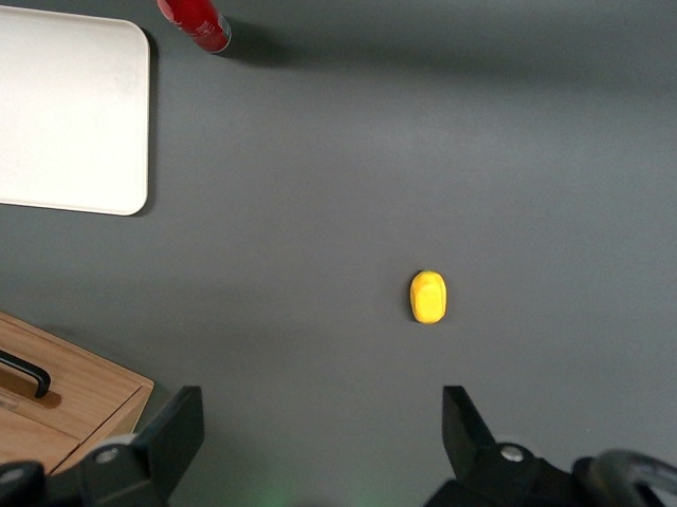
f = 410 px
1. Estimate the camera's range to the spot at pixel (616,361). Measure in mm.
The camera is 646 mm from the spot at pixel (616,361).
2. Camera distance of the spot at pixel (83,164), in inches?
That's 23.0 in.
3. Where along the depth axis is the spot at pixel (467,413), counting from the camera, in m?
It's about 0.117 m away.
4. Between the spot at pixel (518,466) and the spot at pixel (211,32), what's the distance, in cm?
The distance is about 56.3 cm.
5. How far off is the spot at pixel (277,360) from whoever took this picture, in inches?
I'd say 25.2 in.
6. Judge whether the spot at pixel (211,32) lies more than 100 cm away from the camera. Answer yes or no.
No
